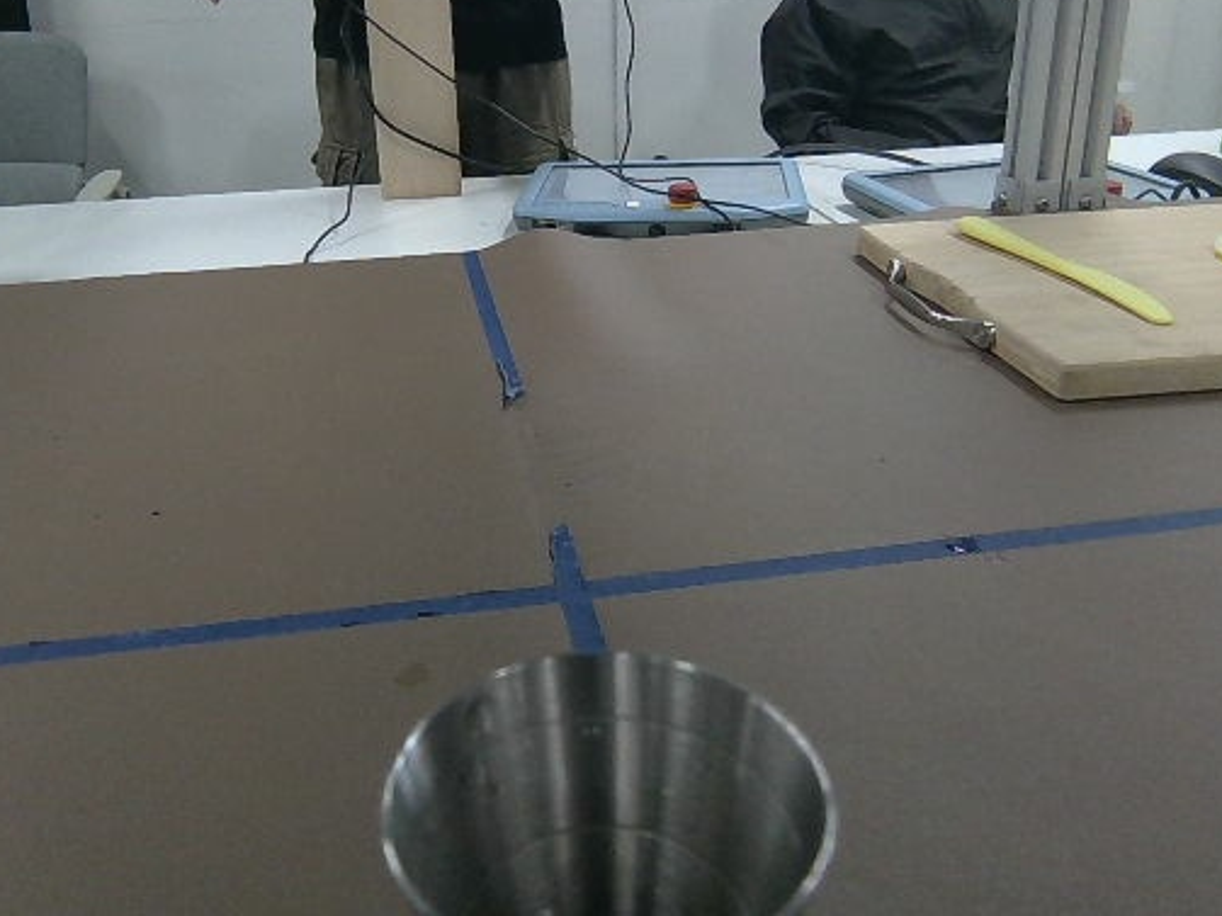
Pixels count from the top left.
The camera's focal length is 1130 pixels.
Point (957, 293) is 1.6cm above the table.
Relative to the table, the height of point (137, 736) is 0.0cm.
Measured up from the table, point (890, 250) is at 1.7cm.
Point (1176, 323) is 1.8cm above the table.
